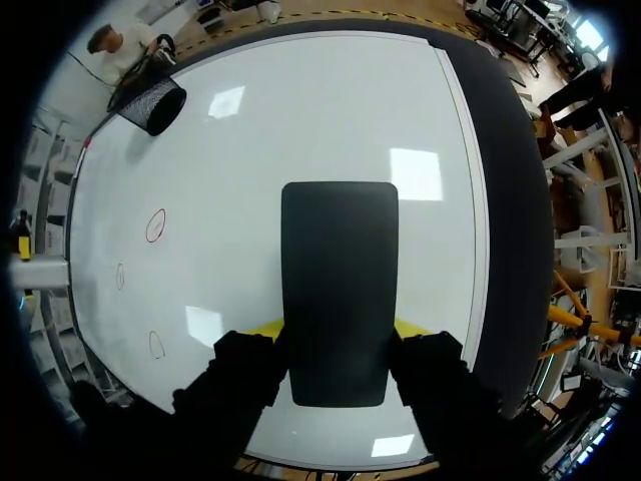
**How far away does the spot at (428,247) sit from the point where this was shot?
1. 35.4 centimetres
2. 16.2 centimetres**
2.

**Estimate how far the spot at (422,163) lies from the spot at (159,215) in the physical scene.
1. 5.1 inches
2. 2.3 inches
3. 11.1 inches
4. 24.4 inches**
3.

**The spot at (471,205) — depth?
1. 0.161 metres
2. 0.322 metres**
1.

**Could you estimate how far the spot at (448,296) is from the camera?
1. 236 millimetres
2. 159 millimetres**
2.

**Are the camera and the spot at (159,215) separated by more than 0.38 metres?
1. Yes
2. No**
2.

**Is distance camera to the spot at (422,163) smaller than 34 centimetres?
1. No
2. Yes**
2.

